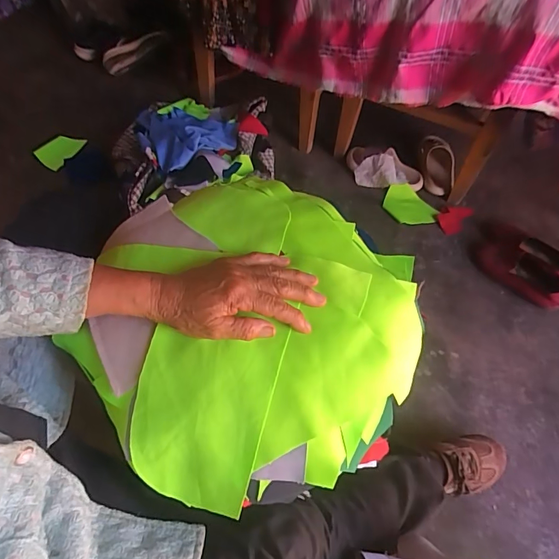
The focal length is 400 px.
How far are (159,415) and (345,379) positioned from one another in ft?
0.589

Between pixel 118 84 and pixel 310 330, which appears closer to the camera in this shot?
pixel 310 330

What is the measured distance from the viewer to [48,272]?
13.73 inches

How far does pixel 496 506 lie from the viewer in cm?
76.4

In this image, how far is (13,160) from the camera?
1.175 m

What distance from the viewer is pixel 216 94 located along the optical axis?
4.471 feet

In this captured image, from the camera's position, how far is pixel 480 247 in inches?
40.37

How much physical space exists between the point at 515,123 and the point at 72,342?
110.9 cm

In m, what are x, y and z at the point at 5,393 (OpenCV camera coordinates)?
(-0.275, 0.114, 0.402)

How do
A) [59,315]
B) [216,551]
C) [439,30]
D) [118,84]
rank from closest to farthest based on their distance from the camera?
1. [59,315]
2. [216,551]
3. [439,30]
4. [118,84]

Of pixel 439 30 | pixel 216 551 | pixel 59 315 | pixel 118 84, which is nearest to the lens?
pixel 59 315

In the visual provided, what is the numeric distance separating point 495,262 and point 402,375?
724mm

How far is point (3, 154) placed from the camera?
1175 millimetres

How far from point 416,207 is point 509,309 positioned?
0.351m

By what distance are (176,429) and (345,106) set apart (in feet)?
2.913

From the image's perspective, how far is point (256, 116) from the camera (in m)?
1.133

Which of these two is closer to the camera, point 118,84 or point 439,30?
point 439,30

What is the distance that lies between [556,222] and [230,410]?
1.061 metres

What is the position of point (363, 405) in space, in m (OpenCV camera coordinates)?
(0.080, 0.121, 0.394)

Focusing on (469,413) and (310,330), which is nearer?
(310,330)

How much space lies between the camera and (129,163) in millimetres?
1068

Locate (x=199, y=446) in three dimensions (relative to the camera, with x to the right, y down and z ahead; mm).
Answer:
(-74, 154, 373)

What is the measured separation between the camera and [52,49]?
1.500m
